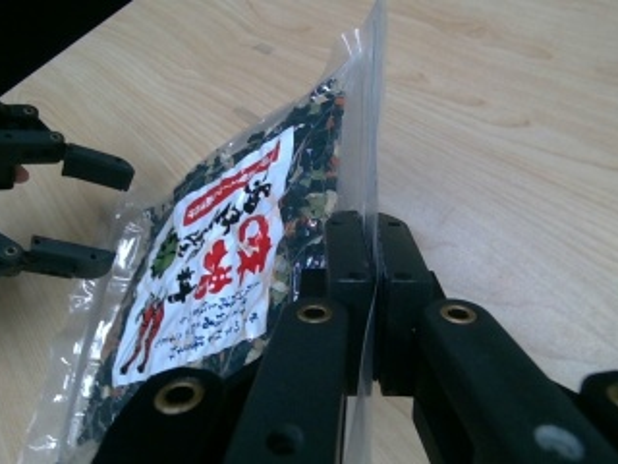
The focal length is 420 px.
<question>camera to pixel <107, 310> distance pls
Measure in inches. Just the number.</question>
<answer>10.6</answer>
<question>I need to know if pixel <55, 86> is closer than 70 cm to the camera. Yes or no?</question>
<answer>yes</answer>
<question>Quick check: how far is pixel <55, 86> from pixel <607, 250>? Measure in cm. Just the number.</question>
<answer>49.4</answer>
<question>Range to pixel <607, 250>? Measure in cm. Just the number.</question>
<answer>20.0</answer>
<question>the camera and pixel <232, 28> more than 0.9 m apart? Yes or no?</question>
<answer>no</answer>
